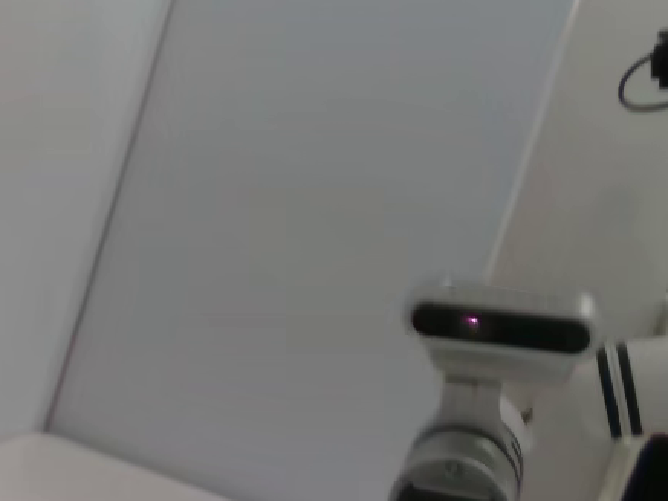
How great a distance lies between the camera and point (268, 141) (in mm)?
931

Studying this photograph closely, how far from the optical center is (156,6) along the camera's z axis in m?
0.94

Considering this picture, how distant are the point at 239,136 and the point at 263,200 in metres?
0.07

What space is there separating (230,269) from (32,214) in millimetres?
205

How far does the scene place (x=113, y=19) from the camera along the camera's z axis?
864 millimetres

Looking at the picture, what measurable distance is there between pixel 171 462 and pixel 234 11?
466mm

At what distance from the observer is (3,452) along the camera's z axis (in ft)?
2.88

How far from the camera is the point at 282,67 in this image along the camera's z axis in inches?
36.63

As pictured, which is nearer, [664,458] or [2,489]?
[2,489]

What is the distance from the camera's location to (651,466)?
1113mm

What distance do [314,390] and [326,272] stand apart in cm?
11.8

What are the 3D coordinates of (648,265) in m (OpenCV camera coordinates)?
(0.568, 0.027, 1.738)

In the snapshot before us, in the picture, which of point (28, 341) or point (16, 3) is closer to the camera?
point (16, 3)

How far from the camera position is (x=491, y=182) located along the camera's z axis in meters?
0.89

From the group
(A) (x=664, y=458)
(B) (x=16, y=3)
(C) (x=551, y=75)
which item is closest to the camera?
(B) (x=16, y=3)

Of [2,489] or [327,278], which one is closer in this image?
[2,489]

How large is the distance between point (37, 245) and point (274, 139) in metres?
0.25

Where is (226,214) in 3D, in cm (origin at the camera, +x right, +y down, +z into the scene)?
(-10.8, -3.7, 93.8)

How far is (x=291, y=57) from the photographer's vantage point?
36.58 inches

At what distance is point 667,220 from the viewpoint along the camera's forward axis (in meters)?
1.73

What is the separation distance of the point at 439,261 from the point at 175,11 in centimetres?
37.4

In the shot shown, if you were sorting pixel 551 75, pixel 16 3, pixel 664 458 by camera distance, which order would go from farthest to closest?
pixel 664 458 > pixel 551 75 > pixel 16 3

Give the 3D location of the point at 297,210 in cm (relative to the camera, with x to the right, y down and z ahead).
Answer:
(-3.6, -4.0, 92.4)
